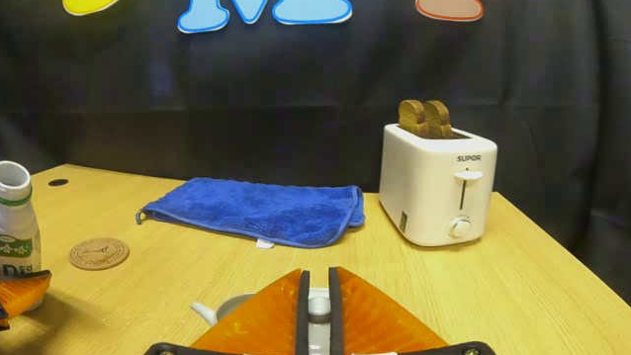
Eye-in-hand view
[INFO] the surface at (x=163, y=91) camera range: 62.3 cm.
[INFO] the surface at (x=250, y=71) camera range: 59.8 cm.
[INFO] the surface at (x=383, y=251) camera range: 43.4 cm.
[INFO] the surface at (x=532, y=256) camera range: 36.2 cm.
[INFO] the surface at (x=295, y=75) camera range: 59.8 cm.
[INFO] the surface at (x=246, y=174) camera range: 69.0 cm.
